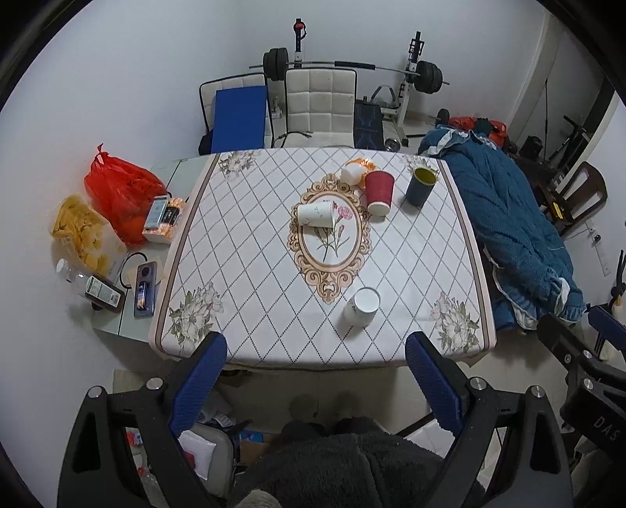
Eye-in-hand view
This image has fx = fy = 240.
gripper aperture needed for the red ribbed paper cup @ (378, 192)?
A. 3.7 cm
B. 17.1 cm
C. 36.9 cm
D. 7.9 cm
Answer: D.
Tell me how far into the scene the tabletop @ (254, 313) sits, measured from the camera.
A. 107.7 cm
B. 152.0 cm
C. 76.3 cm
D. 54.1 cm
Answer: D.
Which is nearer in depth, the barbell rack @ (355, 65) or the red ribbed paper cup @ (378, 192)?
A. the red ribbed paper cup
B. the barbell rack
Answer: A.
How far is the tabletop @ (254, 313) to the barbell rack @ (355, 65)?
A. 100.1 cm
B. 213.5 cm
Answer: B.
